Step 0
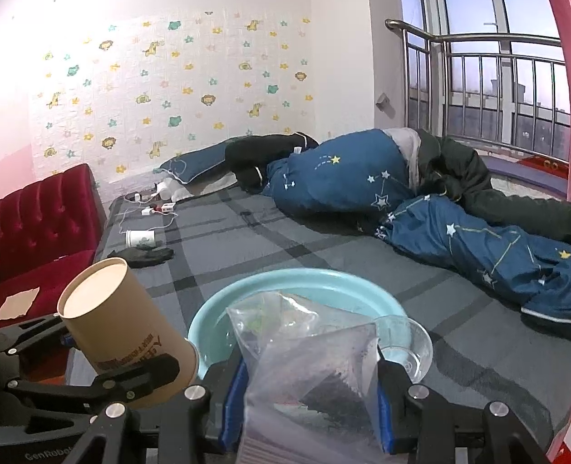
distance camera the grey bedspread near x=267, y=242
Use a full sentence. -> The grey bedspread near x=267, y=242 lies at roughly 802mm from the camera.
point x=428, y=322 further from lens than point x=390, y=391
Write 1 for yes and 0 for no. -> 1
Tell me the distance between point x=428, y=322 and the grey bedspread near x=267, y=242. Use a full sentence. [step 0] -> Taking depth into account, point x=428, y=322 and the grey bedspread near x=267, y=242 are 501mm apart.
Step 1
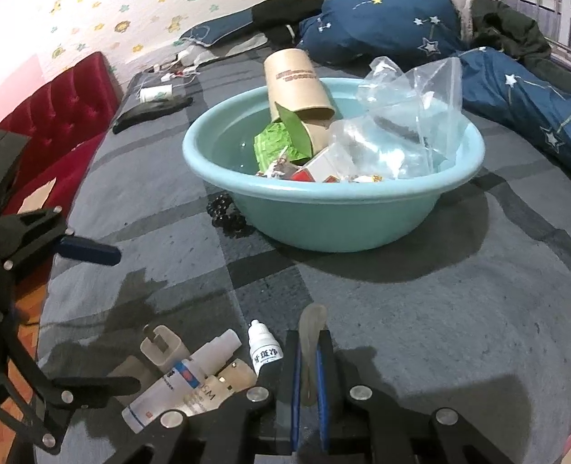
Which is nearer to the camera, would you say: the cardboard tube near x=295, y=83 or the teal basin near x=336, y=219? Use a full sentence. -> Of the two, the cardboard tube near x=295, y=83 and the teal basin near x=336, y=219, the one nearest the camera is the teal basin.
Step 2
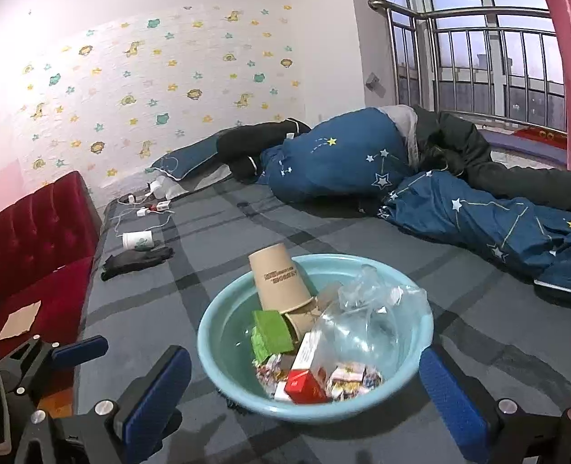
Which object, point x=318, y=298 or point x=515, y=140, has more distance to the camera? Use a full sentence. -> From the camera's viewpoint, the farther of point x=318, y=298 and point x=515, y=140 is point x=515, y=140.
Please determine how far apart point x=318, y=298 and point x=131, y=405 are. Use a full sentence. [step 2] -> The Euclidean distance from point x=318, y=298 to point x=131, y=405 measures 329mm.
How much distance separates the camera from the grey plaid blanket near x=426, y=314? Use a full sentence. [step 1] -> By my estimate, the grey plaid blanket near x=426, y=314 is 175mm from the camera.
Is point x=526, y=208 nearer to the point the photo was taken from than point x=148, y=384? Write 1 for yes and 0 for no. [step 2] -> 0
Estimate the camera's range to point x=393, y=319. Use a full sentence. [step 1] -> Relative to the camera, point x=393, y=319 sits at a depth of 178mm.
